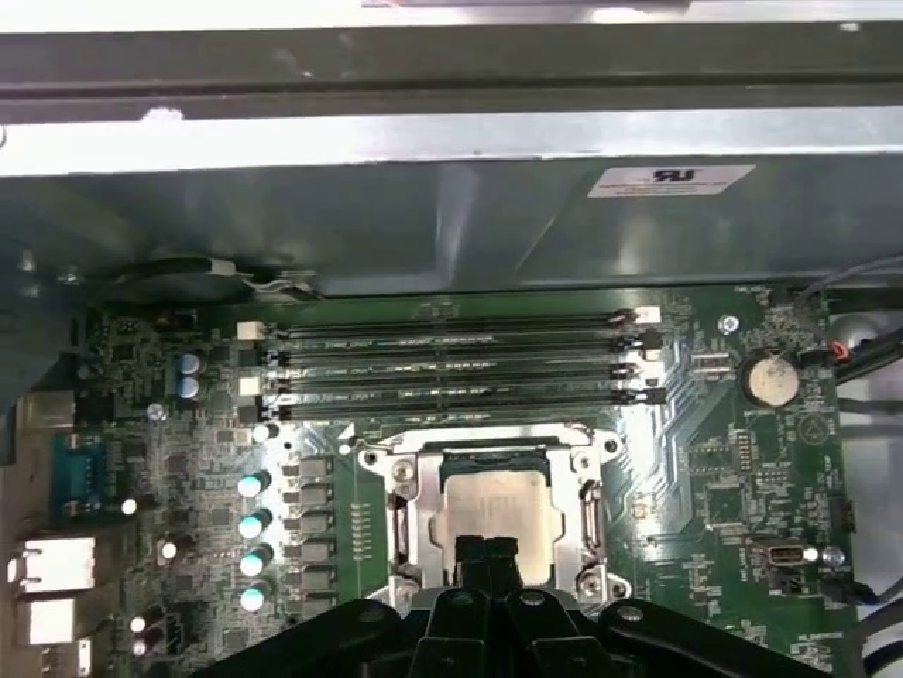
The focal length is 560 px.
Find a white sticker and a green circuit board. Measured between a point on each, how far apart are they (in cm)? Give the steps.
White sticker: pixel (703, 180), depth ≈ 11.5 cm
Green circuit board: pixel (723, 473), depth ≈ 22.2 cm
Difference across the image ≈ 10.3 cm
Depth difference = 22.2 - 11.5 = 10.7 cm
Straight-line distance = √(difference across the image² + depth difference²) = √(10.3² + 10.7²) = 14.9 cm
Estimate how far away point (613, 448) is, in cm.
22.1
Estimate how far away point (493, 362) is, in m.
0.22
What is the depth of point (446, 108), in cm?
7.5
